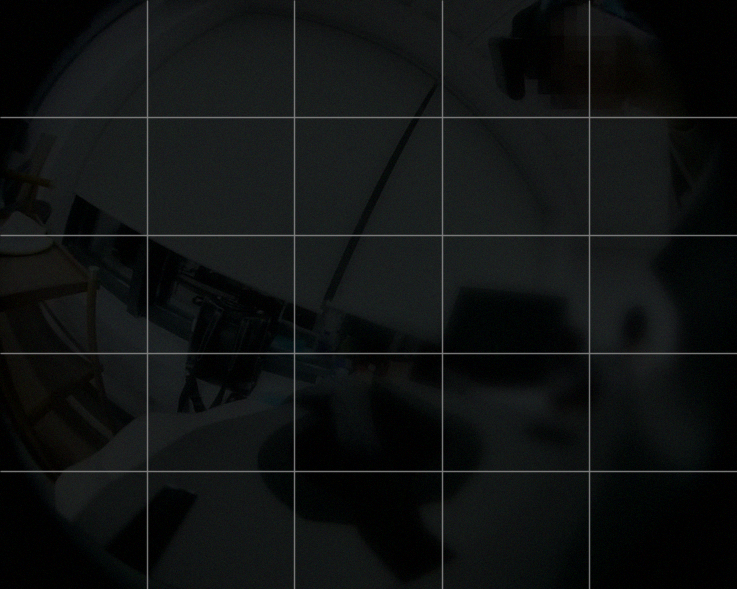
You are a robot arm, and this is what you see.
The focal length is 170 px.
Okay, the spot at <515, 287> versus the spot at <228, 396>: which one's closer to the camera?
the spot at <228, 396>
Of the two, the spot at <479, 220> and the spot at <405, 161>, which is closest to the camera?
the spot at <405, 161>
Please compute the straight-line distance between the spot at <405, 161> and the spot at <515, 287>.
approximately 1248 mm
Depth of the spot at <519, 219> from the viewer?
approximately 1126 mm
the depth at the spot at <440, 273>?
approximately 838 mm
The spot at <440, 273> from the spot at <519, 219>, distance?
approximately 1096 mm
